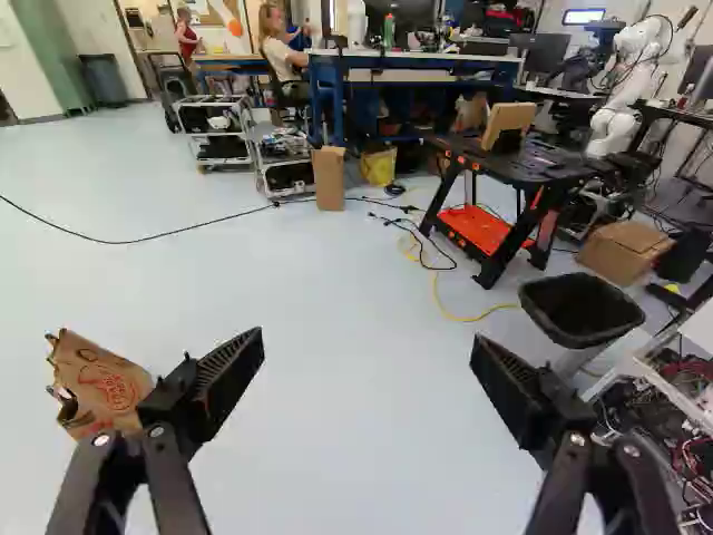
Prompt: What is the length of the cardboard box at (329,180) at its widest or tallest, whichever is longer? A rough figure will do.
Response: 0.5 m

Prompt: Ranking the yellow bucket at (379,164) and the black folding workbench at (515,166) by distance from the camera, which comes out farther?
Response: the yellow bucket

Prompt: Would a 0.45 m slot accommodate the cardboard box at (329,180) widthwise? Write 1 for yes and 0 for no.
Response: 1

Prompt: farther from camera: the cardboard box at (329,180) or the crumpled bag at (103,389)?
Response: the cardboard box

